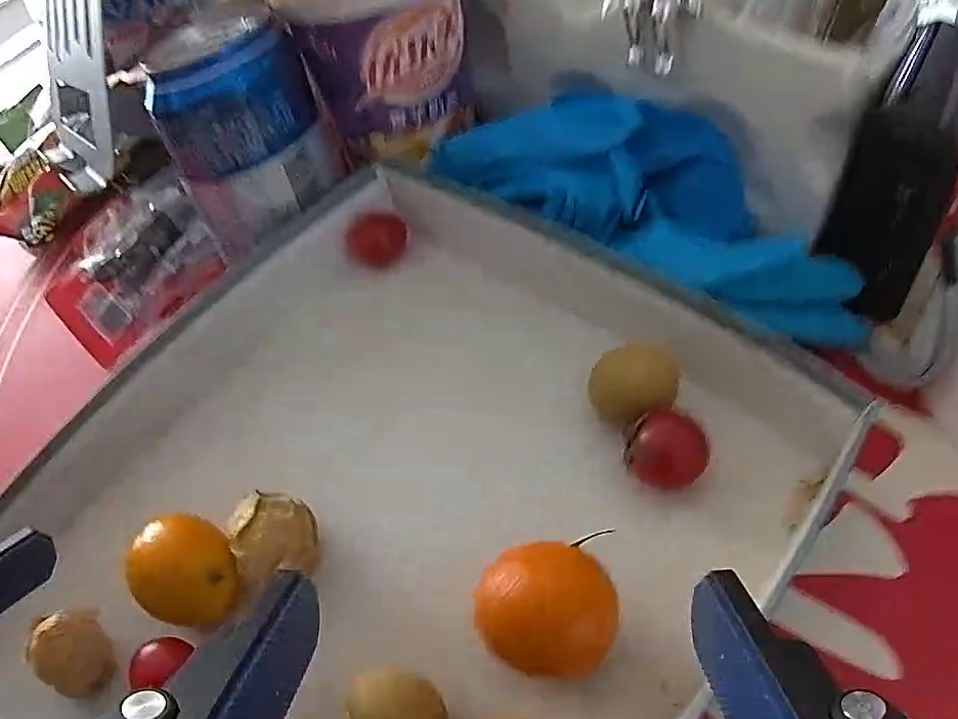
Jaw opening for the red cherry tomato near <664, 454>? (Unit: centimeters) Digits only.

2.3

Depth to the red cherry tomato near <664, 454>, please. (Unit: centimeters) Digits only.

17.1

